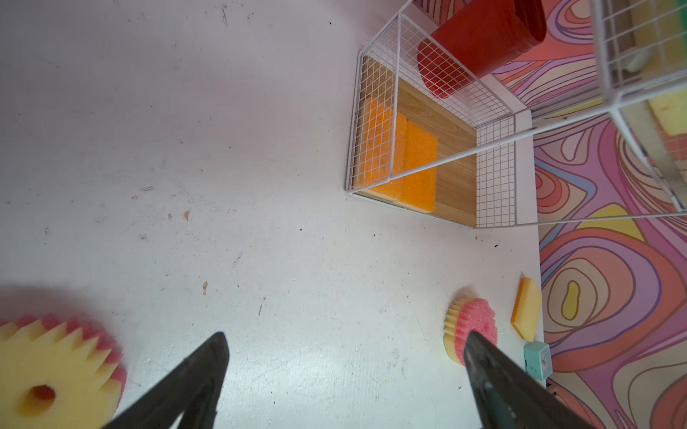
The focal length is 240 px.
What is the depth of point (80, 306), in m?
0.177
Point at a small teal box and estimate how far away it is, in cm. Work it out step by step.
Position in the image: (537, 352)
Opposite edges: (525, 362), (551, 359)
Size in pixels = √((551 - 525)² + (362 - 359)²) = 26 px
True size ≈ 6.1 cm
Depth = focal length · true size / size in pixels = 240 · 6.1 / 26 = 56.3 cm
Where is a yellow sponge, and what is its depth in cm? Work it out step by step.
Position in the image: (528, 302)
Opposite edges: (521, 336), (533, 281)
Size in pixels = √((533 - 521)² + (336 - 281)²) = 56 px
True size ≈ 12.2 cm
Depth = focal length · true size / size in pixels = 240 · 12.2 / 56 = 52.3 cm
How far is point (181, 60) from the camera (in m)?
0.227
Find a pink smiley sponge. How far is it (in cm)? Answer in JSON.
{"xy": [471, 313], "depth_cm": 38.7}
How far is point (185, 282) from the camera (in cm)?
21.3
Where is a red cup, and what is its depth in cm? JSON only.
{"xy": [492, 30], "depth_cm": 32.9}
